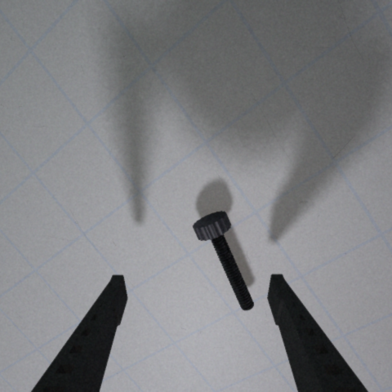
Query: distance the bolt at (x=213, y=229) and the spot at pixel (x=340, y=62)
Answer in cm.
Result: 9.7 centimeters
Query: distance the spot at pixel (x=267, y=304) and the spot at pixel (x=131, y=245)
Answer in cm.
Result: 8.9 centimeters
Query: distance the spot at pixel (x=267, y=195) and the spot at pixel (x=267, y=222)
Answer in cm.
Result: 1.5 centimeters
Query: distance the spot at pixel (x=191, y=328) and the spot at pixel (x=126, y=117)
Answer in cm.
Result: 13.5 centimeters
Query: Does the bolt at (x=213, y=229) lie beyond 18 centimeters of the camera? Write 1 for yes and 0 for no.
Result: 0
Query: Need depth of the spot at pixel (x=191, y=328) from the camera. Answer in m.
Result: 0.160 meters
